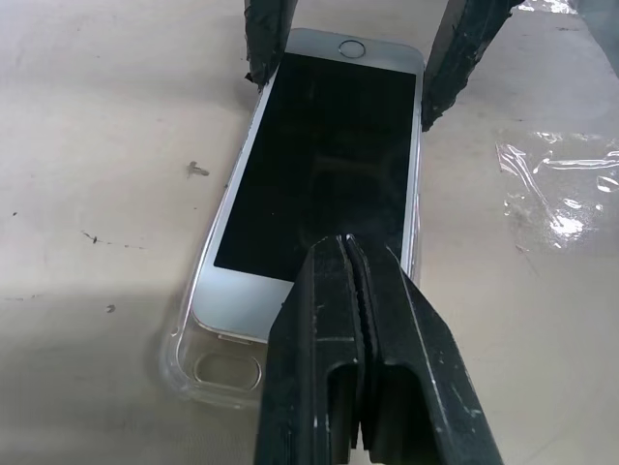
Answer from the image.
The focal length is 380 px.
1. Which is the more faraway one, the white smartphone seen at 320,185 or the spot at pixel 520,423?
The white smartphone seen at 320,185, by depth.
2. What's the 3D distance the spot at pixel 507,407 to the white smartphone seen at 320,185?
~2.9 inches
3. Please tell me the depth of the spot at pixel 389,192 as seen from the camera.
I'd estimate 4.5 inches.
